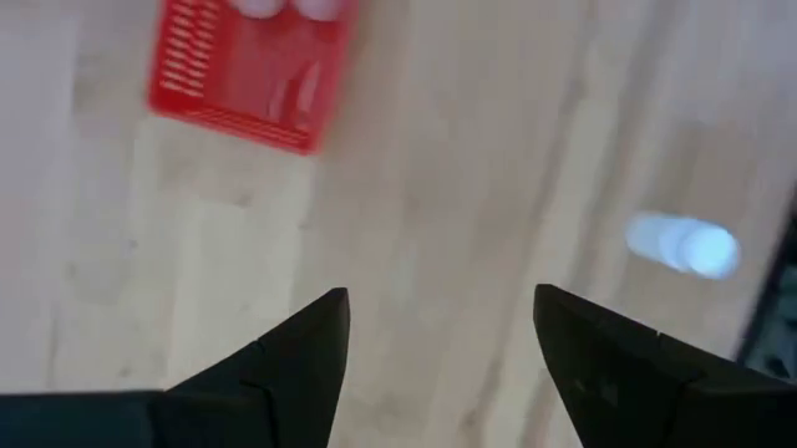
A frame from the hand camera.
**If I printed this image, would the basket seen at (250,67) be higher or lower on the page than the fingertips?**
Higher

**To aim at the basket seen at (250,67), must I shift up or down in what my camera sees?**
Up

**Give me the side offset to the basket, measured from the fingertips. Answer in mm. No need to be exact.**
Left by 126mm

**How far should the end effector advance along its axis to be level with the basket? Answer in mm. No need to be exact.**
About 233mm

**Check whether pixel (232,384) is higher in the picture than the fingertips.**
No

